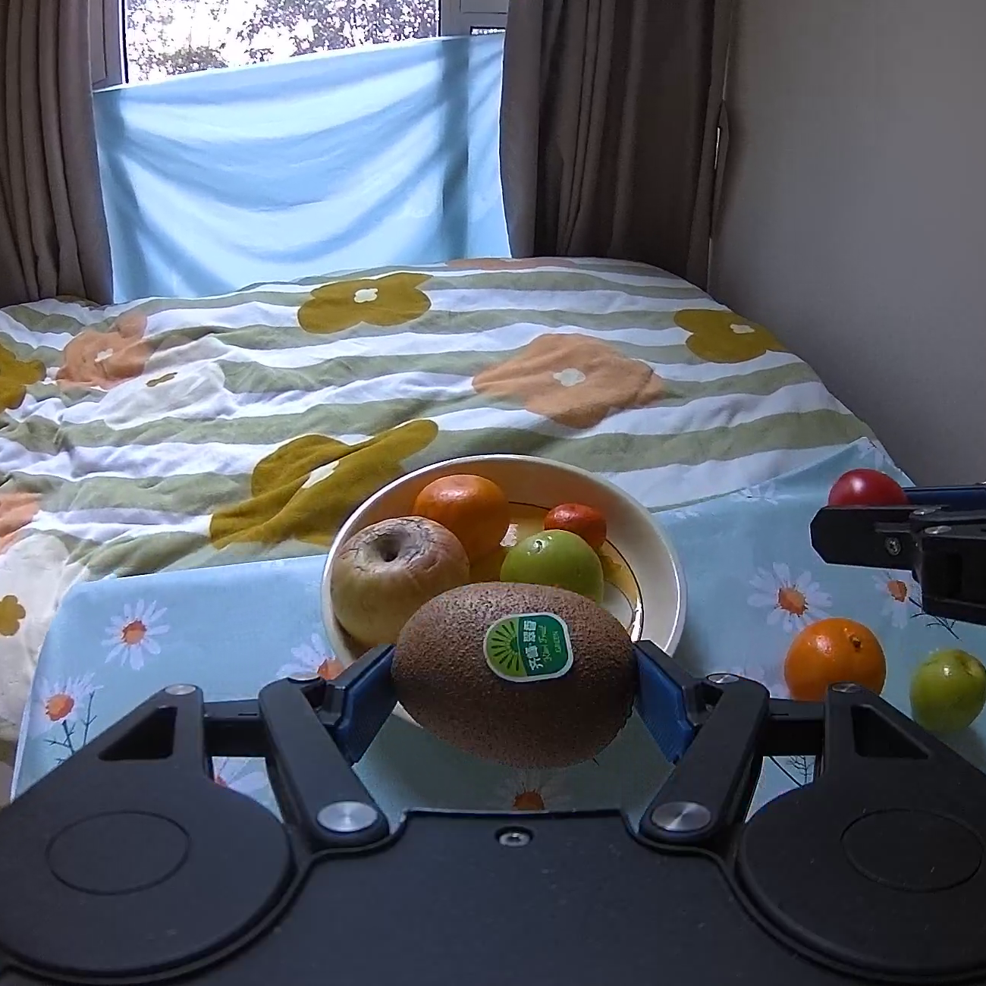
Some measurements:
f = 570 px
**Before grasping, the arm should get the cloth at x=742, y=547 into the image centre. Should the camera yaw right or left?**
right

**Which border of the frame, left or right, lies furthest from the cloth at x=742, y=547?**
left

